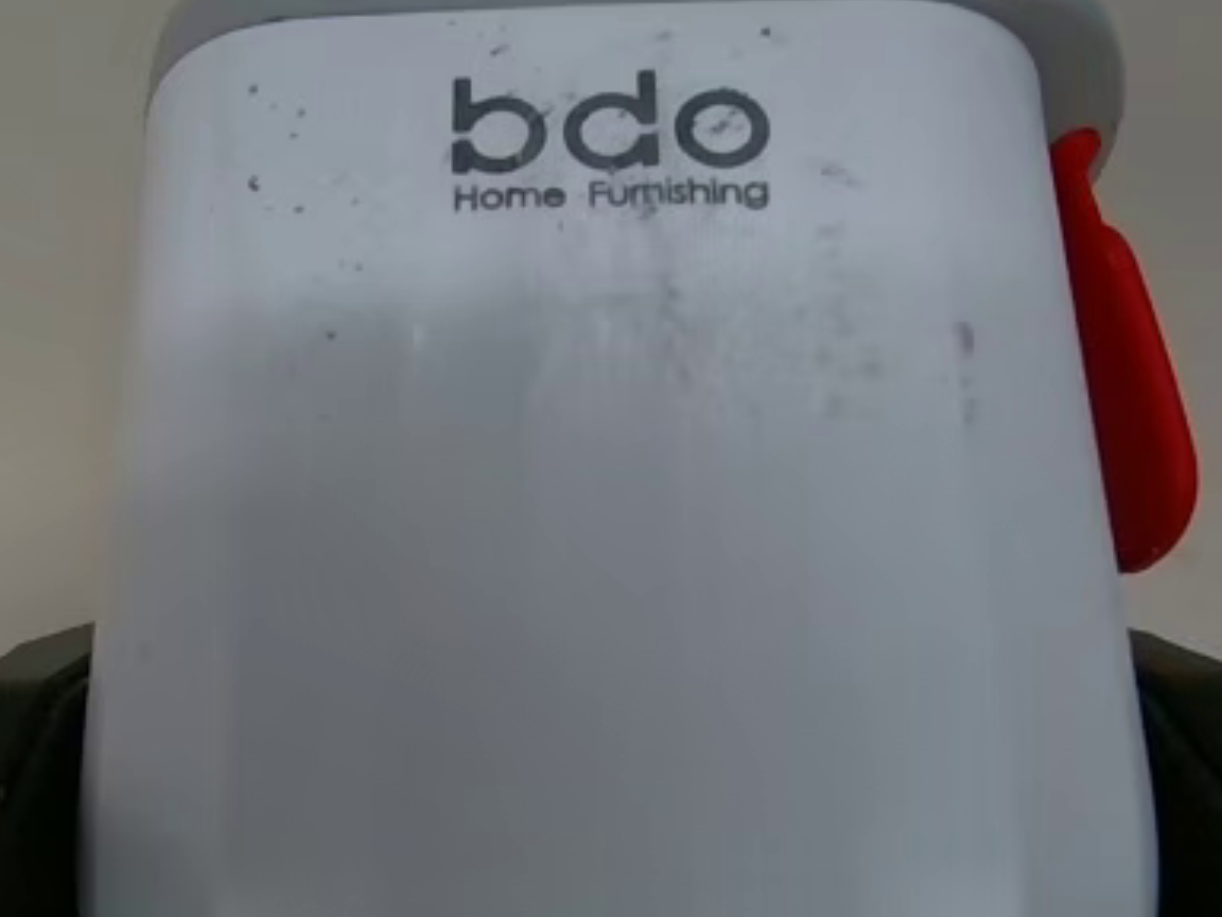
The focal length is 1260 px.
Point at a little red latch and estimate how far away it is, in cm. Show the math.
Pixel: (1134, 383)
Opposite edges: (1094, 132), (1166, 556)
Size in the image = √((1166 − 1094)² + (556 − 132)²) = 430 px
Physical size ≈ 3.1 cm
Depth = focal length × physical size / size in the image = 1260 × 3.1 / 430 = 9.1 cm
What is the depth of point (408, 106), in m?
0.076
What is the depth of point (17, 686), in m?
0.078
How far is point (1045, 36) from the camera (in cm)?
8.3
